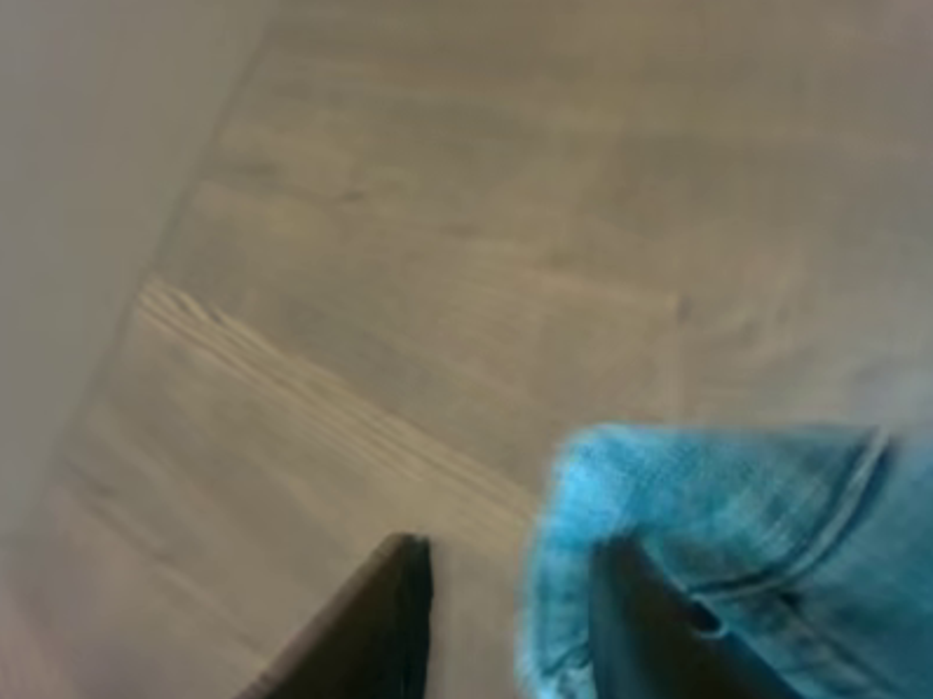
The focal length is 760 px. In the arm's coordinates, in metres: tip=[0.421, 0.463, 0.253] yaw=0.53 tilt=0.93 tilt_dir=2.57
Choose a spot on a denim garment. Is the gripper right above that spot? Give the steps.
Denim garment: at (866, 561)
Where the gripper would land: (838, 589)
Error right in the picture ~ 0.011 m
Error up in the picture ~ 0.010 m
Picture right, in the arm's axes = (cos(yaw), sin(yaw)) = (cos(0.53), sin(0.53)) = (0.863, 0.506)
Picture up, in the arm's axes = (-sin(yaw), cos(yaw)) = (-0.506, 0.863)
Move = error right * picture right + error up * picture up = 0.011 * (0.863, 0.506) + 0.010 * (-0.506, 0.863) = (0.004, 0.014) m
New position = tip + move = (0.421, 0.463) + (0.004, 0.014) = (0.425, 0.477) m
Distance to move = sqrt(0.004**2 + 0.014**2) = 0.015 m
Lined up (within 0.02 m)? 0.015 < 0.02, so yes
